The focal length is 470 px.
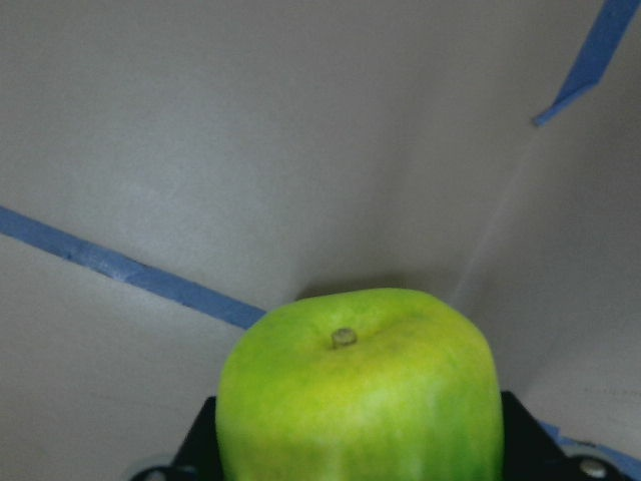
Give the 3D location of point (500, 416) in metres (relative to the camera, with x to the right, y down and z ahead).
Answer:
(0.047, 0.046, 0.123)

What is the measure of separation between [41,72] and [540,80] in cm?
16.3

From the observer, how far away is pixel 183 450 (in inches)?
4.36

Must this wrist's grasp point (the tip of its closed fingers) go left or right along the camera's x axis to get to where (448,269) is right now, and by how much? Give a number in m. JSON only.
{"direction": "right", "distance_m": 0.031}

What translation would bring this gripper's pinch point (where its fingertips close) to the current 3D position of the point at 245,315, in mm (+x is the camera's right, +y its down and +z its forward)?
(-40, -31, 11)

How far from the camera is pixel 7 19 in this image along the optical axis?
0.152m

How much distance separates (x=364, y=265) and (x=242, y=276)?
0.044m

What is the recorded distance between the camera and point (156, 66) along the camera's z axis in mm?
152

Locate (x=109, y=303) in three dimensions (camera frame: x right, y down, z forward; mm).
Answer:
(-79, 23, 174)

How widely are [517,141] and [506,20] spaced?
0.037 metres

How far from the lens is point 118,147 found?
0.524ft

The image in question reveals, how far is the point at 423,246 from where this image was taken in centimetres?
15.9

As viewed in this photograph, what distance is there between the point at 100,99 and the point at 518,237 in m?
0.148

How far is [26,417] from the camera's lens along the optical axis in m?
0.189

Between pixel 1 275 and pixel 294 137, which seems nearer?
pixel 294 137

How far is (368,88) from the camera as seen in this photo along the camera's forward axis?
149 millimetres

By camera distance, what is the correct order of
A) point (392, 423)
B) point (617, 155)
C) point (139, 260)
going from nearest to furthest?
point (392, 423) < point (617, 155) < point (139, 260)

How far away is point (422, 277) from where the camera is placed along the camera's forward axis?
0.532ft

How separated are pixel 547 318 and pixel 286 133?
110 mm

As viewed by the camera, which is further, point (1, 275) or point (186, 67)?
point (1, 275)

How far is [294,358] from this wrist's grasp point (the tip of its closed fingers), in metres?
0.047

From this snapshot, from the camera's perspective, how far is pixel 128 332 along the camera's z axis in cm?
17.6

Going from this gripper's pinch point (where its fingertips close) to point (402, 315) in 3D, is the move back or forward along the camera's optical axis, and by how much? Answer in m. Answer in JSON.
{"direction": "back", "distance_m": 0.020}

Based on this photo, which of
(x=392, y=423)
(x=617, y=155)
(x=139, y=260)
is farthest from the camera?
(x=139, y=260)

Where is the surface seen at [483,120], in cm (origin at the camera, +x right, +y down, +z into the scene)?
(5.1, -3.9, 14.8)

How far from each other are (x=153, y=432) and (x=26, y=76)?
139mm
